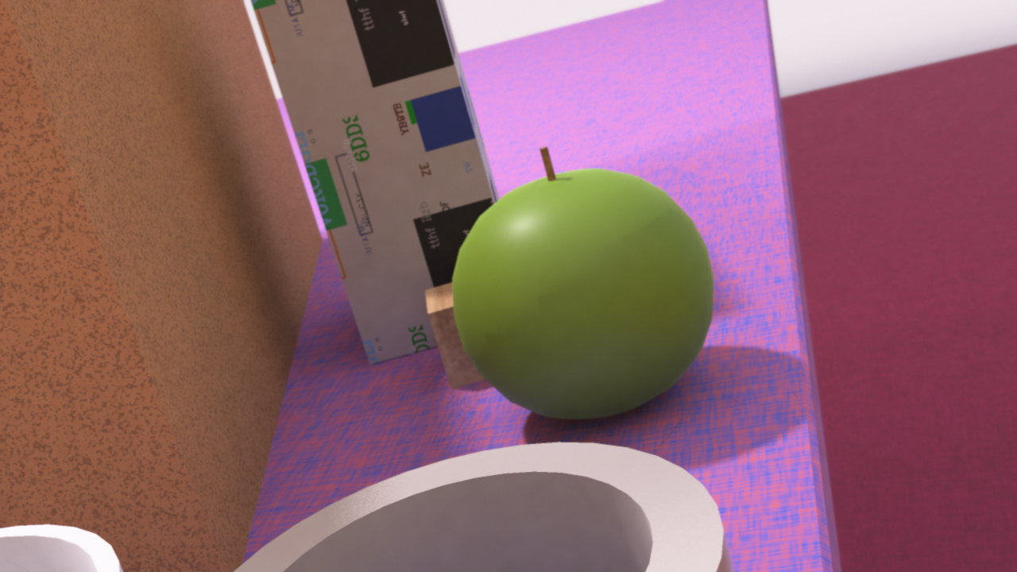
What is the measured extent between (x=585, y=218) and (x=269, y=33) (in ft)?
0.538

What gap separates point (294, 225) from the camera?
635mm

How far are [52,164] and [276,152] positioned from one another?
340 millimetres

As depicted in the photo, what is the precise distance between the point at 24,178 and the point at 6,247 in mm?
19

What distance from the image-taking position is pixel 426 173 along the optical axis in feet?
1.540

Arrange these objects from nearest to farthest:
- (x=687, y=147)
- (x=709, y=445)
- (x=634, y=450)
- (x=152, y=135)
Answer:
1. (x=634, y=450)
2. (x=709, y=445)
3. (x=152, y=135)
4. (x=687, y=147)

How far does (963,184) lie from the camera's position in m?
3.187

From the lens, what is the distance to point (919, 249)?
2.835 m

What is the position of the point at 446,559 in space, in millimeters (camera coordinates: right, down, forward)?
(-13, 58, 264)

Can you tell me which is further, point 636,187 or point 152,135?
point 152,135

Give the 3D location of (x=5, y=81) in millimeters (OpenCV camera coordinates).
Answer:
(-121, -49, 299)

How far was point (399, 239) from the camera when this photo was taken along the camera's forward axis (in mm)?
477

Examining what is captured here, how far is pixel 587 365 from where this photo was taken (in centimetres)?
35.1

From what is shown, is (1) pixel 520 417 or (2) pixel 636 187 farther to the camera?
(1) pixel 520 417

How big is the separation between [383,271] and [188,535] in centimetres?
16.5

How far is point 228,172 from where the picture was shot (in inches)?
19.81

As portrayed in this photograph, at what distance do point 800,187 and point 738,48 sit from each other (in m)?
2.681

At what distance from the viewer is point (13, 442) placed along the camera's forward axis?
0.325 meters

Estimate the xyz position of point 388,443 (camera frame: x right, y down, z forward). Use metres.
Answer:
(-0.040, 0.052, 0.413)

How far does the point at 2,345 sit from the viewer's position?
318mm

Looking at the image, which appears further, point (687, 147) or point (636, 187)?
point (687, 147)

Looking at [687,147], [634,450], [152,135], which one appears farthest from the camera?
[687,147]

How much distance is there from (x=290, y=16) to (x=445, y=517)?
0.815 feet
